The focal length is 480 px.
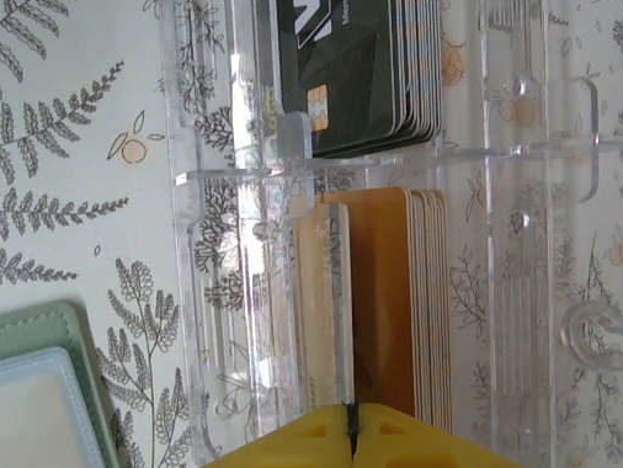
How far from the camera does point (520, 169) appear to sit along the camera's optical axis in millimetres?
209

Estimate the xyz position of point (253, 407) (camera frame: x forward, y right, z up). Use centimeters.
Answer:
(17.3, -2.1, -6.2)

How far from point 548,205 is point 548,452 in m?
0.119

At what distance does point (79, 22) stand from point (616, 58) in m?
0.234

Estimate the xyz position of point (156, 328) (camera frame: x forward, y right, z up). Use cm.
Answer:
(16.3, -5.1, -3.1)

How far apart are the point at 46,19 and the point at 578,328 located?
0.248m

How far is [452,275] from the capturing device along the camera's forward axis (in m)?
0.199

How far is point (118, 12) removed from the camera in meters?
0.157

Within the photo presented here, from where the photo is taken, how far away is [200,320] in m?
0.167

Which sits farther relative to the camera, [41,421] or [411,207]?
[41,421]

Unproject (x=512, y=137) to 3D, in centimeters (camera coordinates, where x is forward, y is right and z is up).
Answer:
(20.7, 8.9, 4.3)

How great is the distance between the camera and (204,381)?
0.168m

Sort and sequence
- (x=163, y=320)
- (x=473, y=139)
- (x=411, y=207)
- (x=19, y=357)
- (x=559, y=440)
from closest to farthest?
(x=411, y=207), (x=19, y=357), (x=163, y=320), (x=473, y=139), (x=559, y=440)

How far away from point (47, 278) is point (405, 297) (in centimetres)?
11.2

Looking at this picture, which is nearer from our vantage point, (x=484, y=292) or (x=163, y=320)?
(x=163, y=320)

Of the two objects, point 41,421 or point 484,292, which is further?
point 484,292

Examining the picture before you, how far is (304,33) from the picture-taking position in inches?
5.03

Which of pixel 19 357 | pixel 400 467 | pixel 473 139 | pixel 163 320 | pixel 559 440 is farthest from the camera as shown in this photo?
pixel 559 440

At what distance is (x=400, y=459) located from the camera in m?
0.069

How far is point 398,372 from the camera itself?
0.361 feet

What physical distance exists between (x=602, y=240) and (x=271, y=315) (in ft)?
0.554

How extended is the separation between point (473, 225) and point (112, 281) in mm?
141

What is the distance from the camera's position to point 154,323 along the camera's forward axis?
0.163 metres
